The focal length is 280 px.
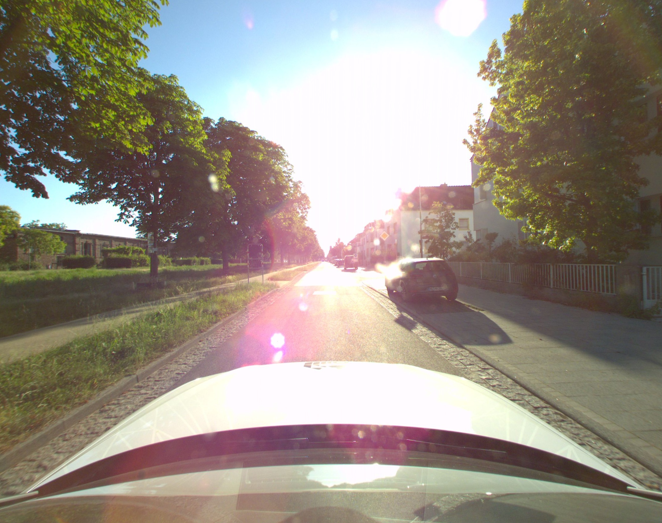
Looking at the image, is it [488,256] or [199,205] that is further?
[199,205]

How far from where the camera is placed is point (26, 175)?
22.0ft

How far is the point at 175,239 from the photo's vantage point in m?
21.3

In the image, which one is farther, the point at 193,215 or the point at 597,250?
the point at 193,215

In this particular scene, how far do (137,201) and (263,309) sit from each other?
10949 millimetres

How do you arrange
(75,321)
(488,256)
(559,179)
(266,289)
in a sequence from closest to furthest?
(75,321) → (559,179) → (266,289) → (488,256)

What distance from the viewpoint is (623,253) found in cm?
850

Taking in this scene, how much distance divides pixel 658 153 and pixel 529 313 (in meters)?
5.10

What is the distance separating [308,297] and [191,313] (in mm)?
4776

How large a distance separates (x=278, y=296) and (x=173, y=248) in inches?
577

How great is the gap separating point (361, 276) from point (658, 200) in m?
17.1

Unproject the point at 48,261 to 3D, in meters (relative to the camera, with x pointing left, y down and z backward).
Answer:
(47.27, -0.01, -44.76)

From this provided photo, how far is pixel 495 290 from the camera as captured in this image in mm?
11159

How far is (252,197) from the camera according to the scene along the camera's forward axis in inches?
777

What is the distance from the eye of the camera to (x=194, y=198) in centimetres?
1726

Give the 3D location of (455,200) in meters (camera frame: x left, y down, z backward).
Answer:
(-16.84, -8.22, -38.03)

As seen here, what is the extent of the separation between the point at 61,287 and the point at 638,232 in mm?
21029

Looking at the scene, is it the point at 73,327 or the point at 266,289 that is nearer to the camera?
the point at 73,327

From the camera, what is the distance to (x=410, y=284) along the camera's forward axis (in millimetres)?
9108

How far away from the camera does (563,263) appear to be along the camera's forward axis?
906 cm

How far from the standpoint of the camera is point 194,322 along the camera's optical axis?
5.81 m

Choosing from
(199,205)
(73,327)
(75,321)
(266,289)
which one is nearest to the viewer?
(73,327)

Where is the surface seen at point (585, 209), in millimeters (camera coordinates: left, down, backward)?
(-7256, -1488, -8119)
